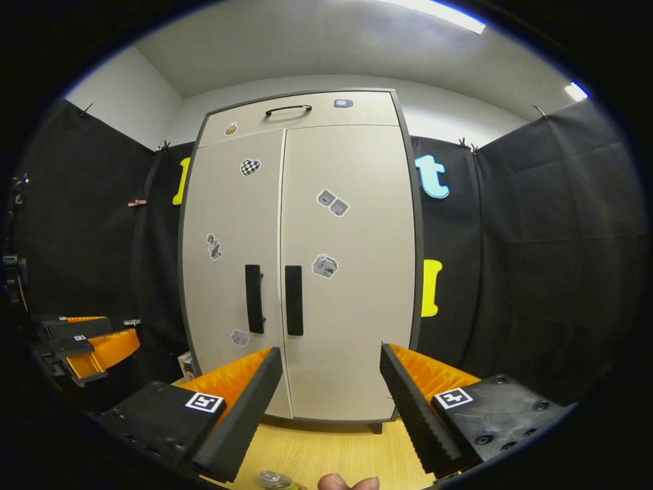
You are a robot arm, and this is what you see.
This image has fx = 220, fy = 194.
Query: Please report the distance between the lens and the spot at pixel (216, 325). [inches]
Result: 15.0 in
Query: Does the spot at pixel (392, 250) lie farther from the camera than the spot at pixel (334, 101)? (yes/no)
Result: no
Query: Taking the spot at pixel (323, 180) as the closer one, how much farther is the spot at pixel (462, 227)? [inches]
Result: 24.2 in
Query: Any idea how far the spot at pixel (377, 331) is from the spot at pixel (334, 101)? [inches]
Result: 24.0 in
Query: Please determine how far apart the spot at pixel (323, 180) and the spot at pixel (216, 325) are. [inches]
Result: 15.6 in
Query: From this vantage point, how far off is the spot at pixel (377, 331)? [inches]
Result: 14.6 in
